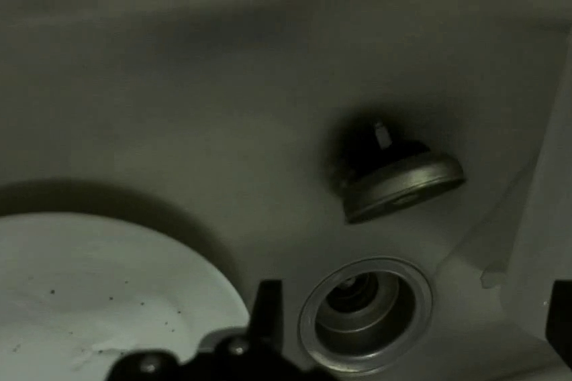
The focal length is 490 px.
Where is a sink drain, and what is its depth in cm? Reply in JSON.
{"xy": [367, 307], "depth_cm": 40.6}
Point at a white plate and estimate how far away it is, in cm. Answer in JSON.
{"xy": [41, 292], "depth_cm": 30.0}
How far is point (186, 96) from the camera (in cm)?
27.6
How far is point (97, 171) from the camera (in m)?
0.285
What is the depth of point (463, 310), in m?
0.418
